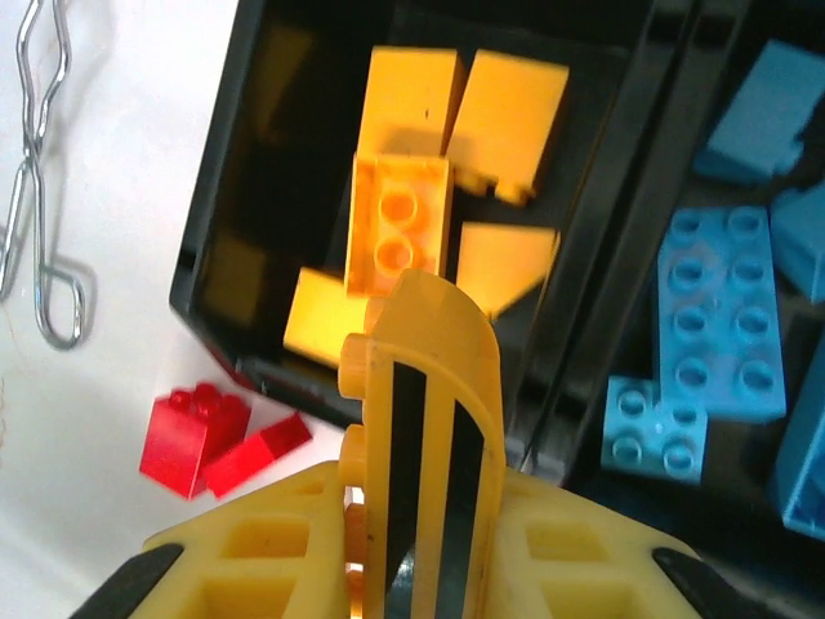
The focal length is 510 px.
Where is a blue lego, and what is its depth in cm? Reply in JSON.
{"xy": [754, 145], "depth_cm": 14.4}
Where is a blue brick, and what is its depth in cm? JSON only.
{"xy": [719, 347], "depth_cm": 14.7}
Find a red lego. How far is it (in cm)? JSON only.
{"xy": [196, 424], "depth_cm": 22.3}
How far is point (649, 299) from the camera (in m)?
0.177
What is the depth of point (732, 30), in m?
0.107
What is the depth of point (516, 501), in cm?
7.7
